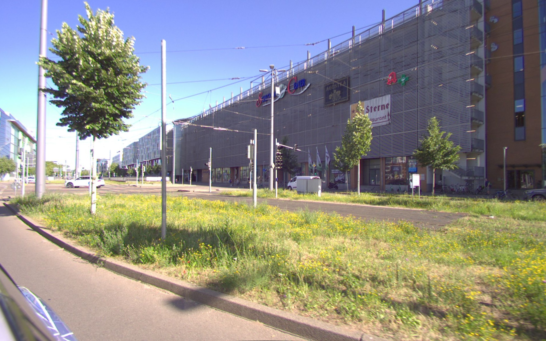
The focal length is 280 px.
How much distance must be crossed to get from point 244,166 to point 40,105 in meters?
57.7

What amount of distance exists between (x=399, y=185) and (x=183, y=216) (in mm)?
33700

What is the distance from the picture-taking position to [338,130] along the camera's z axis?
46.6 meters

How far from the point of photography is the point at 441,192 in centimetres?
3253

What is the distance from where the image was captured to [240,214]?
38.4ft

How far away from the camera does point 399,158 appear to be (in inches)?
1483

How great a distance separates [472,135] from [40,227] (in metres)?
40.4

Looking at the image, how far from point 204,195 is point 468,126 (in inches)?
1150

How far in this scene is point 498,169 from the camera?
33558mm

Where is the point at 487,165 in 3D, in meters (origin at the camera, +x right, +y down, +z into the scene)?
(26.55, -0.50, 34.48)

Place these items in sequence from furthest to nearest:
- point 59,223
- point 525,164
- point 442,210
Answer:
point 525,164, point 442,210, point 59,223

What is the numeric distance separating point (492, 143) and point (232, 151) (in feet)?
190

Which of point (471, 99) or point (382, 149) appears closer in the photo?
point (471, 99)

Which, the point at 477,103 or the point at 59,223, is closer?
the point at 59,223

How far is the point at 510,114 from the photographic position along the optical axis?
32.8m

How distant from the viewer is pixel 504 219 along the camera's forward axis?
11.5 metres

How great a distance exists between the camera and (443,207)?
45.7 ft

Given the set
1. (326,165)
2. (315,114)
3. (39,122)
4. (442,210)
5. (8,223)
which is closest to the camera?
(8,223)

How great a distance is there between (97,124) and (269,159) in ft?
178

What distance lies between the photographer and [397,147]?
126 feet

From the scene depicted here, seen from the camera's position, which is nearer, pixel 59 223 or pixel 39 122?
pixel 59 223

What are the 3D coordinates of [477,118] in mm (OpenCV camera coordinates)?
(23479, -5553, 31935)

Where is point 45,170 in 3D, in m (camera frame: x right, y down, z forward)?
(-12.41, 0.07, 15.78)
